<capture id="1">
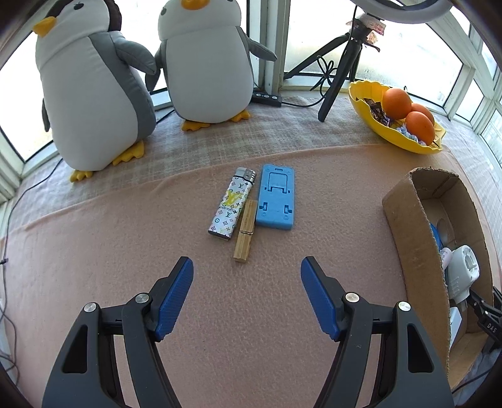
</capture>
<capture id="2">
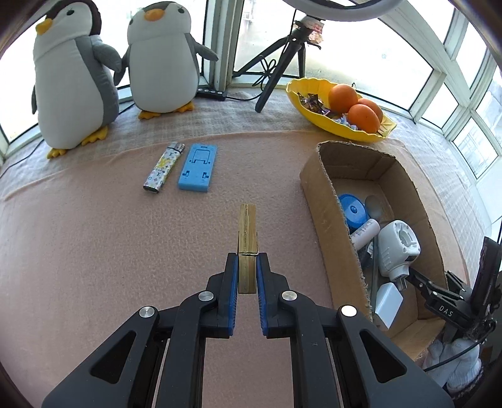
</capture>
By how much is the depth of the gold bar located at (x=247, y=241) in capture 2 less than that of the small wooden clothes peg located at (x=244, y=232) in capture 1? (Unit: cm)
5.1 cm

